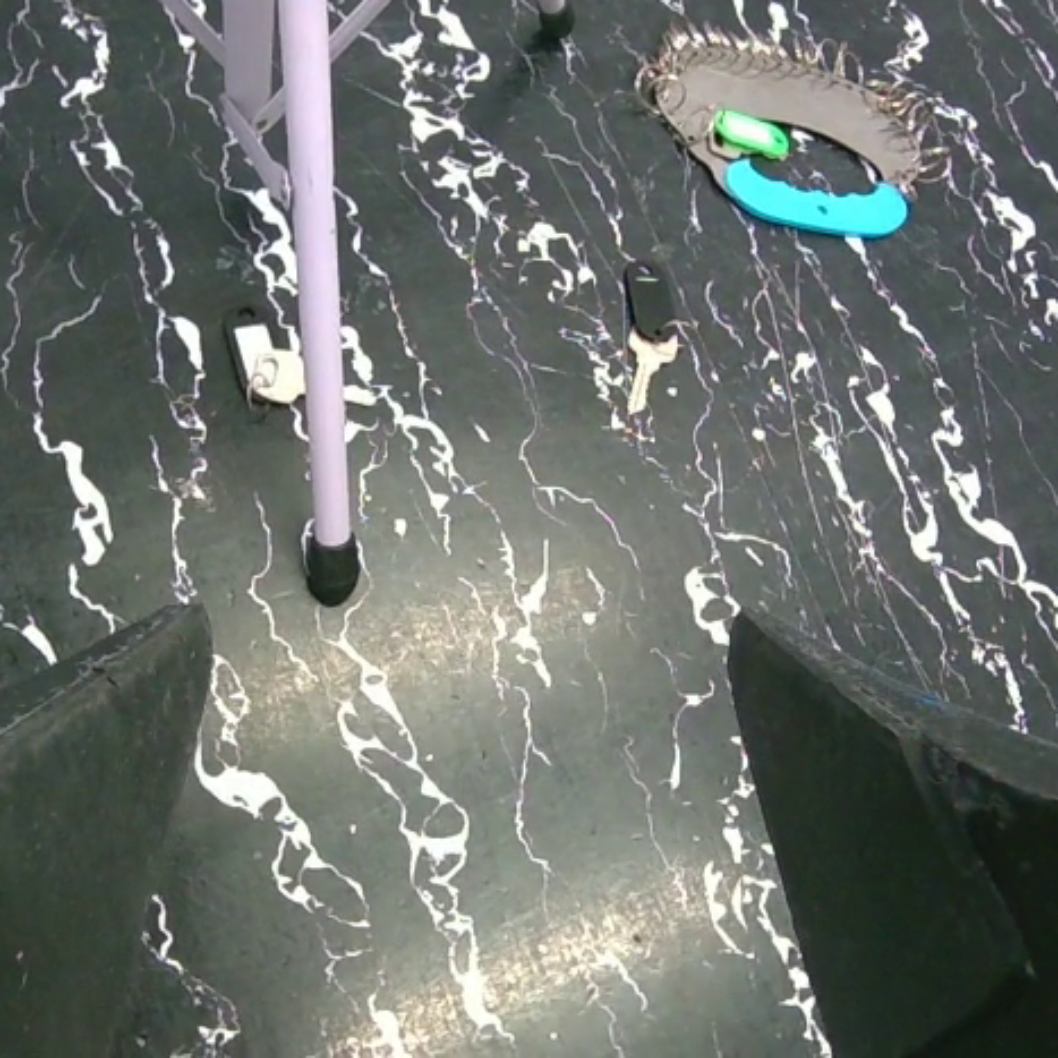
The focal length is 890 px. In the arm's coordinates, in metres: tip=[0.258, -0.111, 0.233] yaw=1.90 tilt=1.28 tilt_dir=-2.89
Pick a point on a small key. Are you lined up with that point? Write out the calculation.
Small key: at (655, 354)
Where the gripper would land if it went straight down: (329, 775)
Error right in the image ≈ 0.145 m
Error up in the image ≈ 0.206 m
Image right, in the arm's axes = (cos(yaw), sin(yaw)) = (cos(1.90), sin(1.90)) = (-0.323, 0.946)
Image up, in the arm's axes = (-sin(yaw), cos(yaw)) = (-0.946, -0.323)
Move = error right * image right + error up * image up = 0.145 * (-0.323, 0.946) + 0.206 * (-0.946, -0.323) = (-0.242, 0.071) m
Target = tip + move = (0.258, -0.111) + (-0.242, 0.071) = (0.016, -0.040) m
Length of the move = sqrt((-0.242)^2 + 0.071^2) = 0.252 m
Lined up (within 0.02 m)? 0.252 >= 0.02, so no
